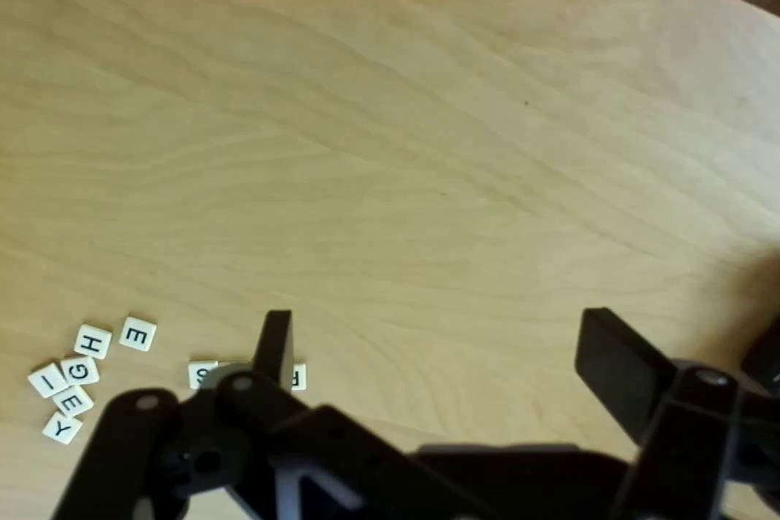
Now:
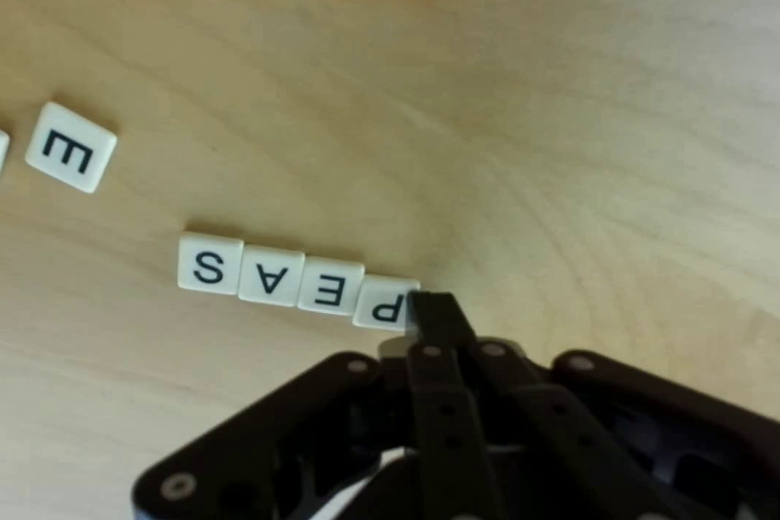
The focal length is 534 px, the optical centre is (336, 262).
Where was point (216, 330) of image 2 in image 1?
hidden
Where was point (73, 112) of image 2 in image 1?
[138, 319]
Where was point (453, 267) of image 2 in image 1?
[320, 357]
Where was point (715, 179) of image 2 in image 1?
[422, 297]
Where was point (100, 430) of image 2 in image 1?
hidden
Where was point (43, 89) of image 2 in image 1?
[125, 312]
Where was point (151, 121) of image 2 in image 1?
[170, 316]
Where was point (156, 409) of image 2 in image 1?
hidden
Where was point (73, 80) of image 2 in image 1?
[137, 306]
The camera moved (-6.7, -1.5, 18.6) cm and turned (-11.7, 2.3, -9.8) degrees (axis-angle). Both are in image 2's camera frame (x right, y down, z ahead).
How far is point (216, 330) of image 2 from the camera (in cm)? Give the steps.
Match in image 1: hidden, so can't triangulate
Depth ≈ 18.1 cm
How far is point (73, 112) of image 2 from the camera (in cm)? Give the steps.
Match in image 1: (138, 319)
Lens distortion: small
With the camera's turn undone = (138, 319) rotated by (11.7, -2.3, 9.8) degrees = (115, 173)
Parallax in y = 173 - 112 = 61 px
Pixels from centre = 173 - 262 = -89 px
Depth = (focal length × move down - pixels from centre × move ahead) / parallax = (534 × (-1.5) - (-89) × 18.6) / 61 = (-801 - (-1655.4)) / 61 = 854.4 / 61 = 14.0 cm
